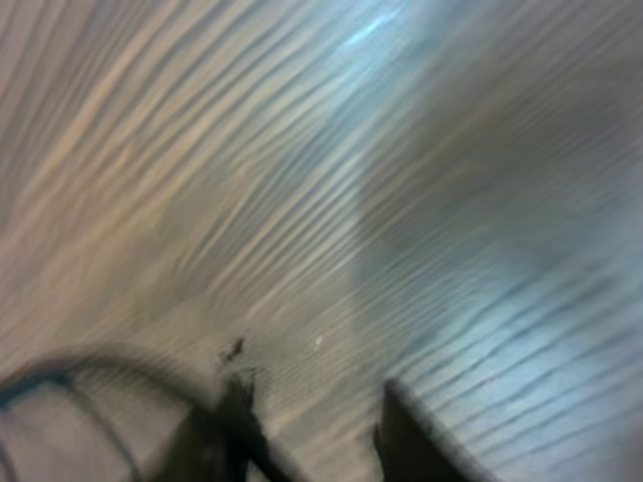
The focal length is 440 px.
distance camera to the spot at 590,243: 15.0 centimetres
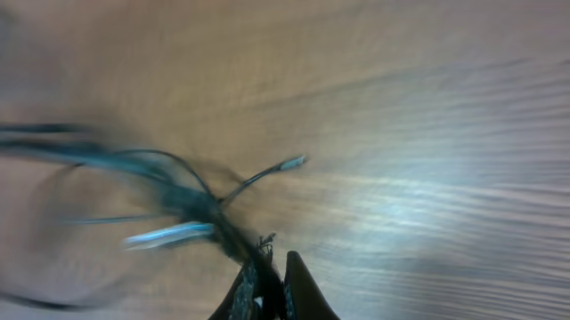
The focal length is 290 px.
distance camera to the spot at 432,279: 25.9 centimetres
